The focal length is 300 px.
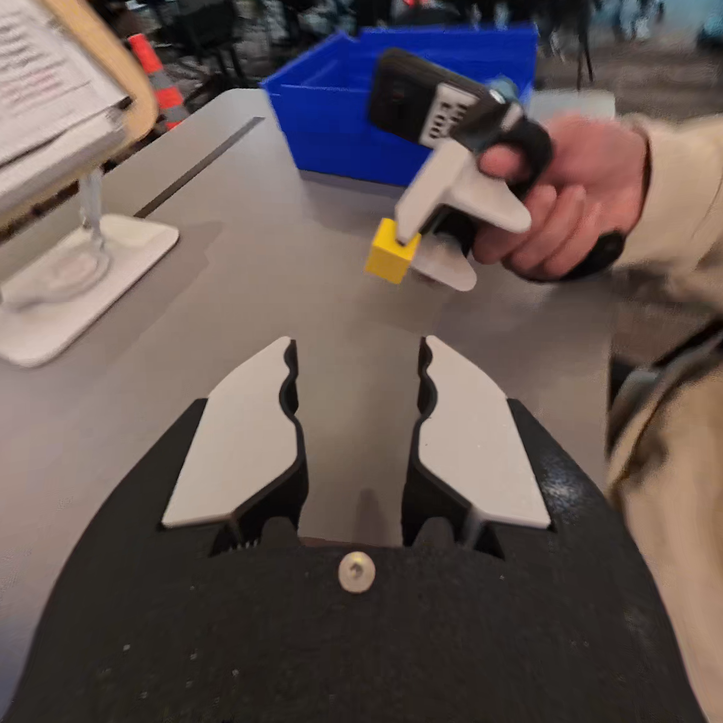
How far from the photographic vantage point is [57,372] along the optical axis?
0.294 metres

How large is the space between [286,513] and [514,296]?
0.287m

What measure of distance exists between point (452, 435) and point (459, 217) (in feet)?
0.607

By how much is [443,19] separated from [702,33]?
2171 millimetres

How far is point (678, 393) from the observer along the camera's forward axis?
31.0 cm

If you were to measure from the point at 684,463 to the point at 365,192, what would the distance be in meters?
0.446

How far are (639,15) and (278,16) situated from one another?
3.547 meters

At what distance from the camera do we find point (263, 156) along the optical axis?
49.4 cm

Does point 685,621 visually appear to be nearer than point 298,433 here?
No

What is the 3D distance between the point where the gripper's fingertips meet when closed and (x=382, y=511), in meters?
0.125

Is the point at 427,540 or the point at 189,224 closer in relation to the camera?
the point at 427,540

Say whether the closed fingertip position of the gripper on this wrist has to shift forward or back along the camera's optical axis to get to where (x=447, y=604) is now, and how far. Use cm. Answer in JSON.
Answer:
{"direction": "back", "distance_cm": 9.8}

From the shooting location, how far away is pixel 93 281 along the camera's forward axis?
352 mm

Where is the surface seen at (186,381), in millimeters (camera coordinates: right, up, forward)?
(-157, -18, 273)

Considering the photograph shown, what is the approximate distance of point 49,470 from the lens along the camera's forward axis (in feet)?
0.786

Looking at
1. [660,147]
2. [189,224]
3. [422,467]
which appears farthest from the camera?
[189,224]

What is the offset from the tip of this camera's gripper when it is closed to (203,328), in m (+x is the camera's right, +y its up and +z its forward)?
(-0.159, 0.023, 0.163)

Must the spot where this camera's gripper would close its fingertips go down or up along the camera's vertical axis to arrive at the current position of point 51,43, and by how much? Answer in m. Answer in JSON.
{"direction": "up", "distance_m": 0.261}

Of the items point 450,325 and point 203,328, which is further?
point 203,328

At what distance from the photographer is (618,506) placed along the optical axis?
282 millimetres

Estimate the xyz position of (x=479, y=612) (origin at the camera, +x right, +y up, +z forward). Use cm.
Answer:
(1.7, -3.7, 4.5)

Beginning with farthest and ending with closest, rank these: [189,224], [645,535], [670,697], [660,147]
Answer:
[189,224], [645,535], [660,147], [670,697]

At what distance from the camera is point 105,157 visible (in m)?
0.285

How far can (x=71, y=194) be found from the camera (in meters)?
2.014

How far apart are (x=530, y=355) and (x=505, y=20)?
106.05 inches

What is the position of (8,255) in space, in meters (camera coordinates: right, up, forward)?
(-0.481, 0.145, 0.414)

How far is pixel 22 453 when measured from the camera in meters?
0.250
